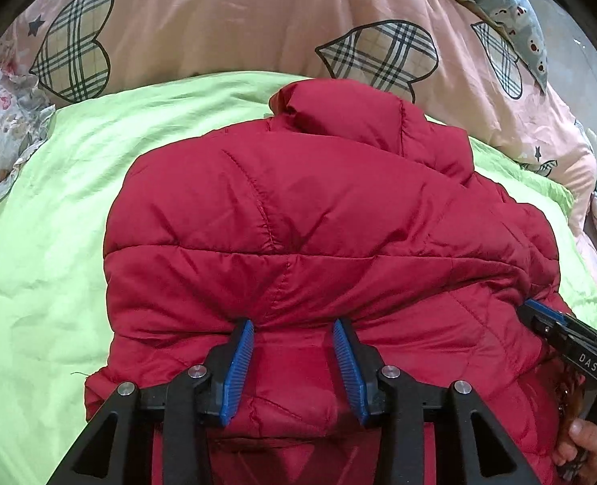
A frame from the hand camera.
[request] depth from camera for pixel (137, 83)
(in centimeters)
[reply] Roughly 24 centimetres.
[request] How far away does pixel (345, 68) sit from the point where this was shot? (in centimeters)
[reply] Looks like 26 centimetres.
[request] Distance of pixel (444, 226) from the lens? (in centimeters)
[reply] 13 centimetres, roughly.
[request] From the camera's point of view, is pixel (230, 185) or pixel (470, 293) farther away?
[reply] Pixel (470, 293) is deeper.
